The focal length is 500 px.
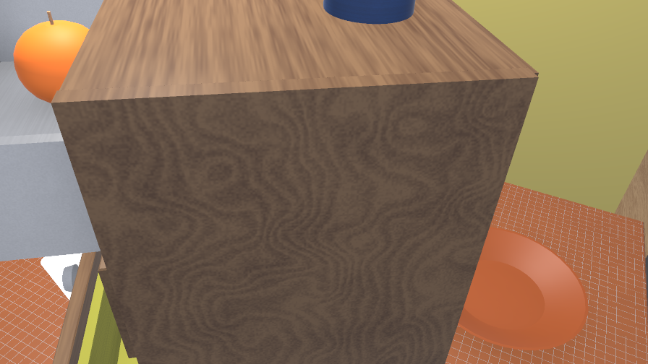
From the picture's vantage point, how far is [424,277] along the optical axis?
1.103 ft

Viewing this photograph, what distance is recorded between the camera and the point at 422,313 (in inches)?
14.21

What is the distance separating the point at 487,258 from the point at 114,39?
49.6 centimetres

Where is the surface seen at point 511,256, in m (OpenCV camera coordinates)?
(0.231, 0.092, 0.612)

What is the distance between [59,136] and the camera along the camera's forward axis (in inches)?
9.87

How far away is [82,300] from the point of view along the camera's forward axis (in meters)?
0.416

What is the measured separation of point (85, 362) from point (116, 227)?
19.0 centimetres

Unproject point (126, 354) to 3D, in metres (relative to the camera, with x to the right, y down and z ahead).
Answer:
(-0.191, 0.166, 0.479)

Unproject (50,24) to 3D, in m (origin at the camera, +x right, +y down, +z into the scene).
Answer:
(-0.215, -0.124, 0.391)

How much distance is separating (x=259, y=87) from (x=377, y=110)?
0.059 metres

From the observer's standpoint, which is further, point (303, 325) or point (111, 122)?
point (303, 325)

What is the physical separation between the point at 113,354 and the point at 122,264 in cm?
23.1

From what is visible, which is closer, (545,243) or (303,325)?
(303,325)

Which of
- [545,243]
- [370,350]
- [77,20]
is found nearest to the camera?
[370,350]

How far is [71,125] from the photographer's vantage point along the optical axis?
0.223 meters

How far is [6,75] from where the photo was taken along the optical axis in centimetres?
46.2

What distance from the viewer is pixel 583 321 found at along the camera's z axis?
519 mm

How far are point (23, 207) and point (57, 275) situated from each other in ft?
1.153

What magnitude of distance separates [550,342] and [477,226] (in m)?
0.263

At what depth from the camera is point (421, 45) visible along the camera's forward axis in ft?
0.925

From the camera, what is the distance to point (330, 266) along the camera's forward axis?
0.312 meters

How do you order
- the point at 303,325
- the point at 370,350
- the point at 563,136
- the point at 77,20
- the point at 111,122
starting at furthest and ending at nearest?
the point at 563,136 > the point at 77,20 > the point at 370,350 > the point at 303,325 > the point at 111,122
